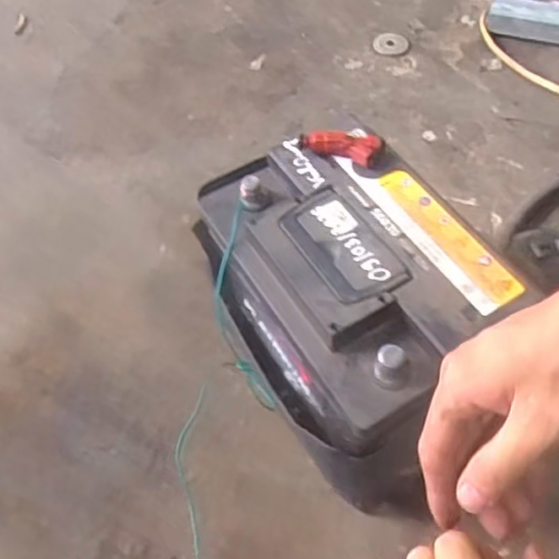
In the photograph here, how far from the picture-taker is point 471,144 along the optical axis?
0.80 m

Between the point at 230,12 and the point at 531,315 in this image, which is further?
the point at 230,12

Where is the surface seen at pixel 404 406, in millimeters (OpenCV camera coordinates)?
(81, 82, 436)

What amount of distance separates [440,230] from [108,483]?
355 millimetres

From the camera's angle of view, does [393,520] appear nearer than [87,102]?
Yes

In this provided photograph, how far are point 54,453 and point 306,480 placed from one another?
224 millimetres

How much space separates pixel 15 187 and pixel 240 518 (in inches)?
18.91

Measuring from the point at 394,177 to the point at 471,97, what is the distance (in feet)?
1.35

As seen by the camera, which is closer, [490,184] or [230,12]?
[490,184]

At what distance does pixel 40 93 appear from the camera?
91.7cm

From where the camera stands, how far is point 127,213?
77.1 cm

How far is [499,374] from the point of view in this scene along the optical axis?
12.48 inches

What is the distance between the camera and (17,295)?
71.1 centimetres

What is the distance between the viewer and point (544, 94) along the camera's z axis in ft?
2.75

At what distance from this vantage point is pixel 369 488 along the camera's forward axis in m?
0.53

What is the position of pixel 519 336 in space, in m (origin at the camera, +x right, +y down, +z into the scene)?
(0.117, 0.027, 0.321)

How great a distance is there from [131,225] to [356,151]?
0.33m

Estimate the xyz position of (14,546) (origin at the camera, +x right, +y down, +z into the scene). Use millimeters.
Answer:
(-212, 214, 568)

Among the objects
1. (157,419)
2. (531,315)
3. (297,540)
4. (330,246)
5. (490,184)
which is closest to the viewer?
(531,315)

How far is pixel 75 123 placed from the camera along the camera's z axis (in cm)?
86.8

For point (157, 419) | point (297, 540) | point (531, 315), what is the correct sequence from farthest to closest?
point (157, 419) → point (297, 540) → point (531, 315)

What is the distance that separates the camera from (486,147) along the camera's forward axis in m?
0.80
